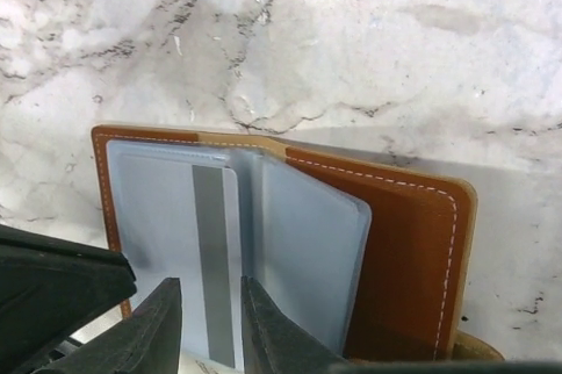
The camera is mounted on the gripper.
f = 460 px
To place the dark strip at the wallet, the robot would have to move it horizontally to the right in the image.
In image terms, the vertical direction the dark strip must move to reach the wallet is down.
